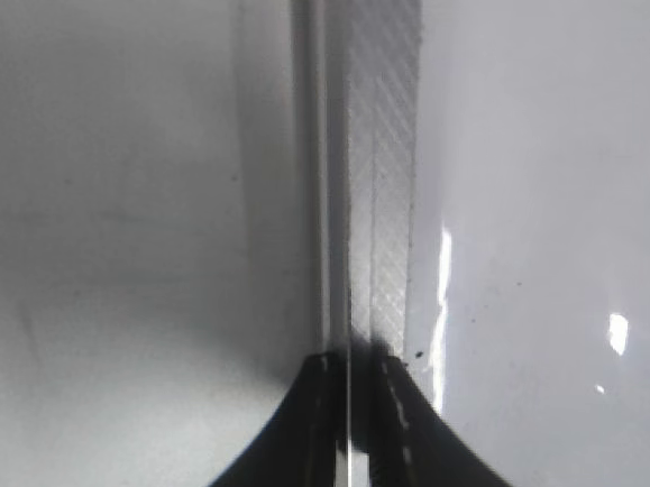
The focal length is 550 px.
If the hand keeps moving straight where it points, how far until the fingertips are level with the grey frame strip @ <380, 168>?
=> roughly 0.2 in
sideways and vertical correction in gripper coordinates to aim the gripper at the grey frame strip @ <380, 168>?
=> 0.2 in to the right and 2.1 in up
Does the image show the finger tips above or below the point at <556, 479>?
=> above
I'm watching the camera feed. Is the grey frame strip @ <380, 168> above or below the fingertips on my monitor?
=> above
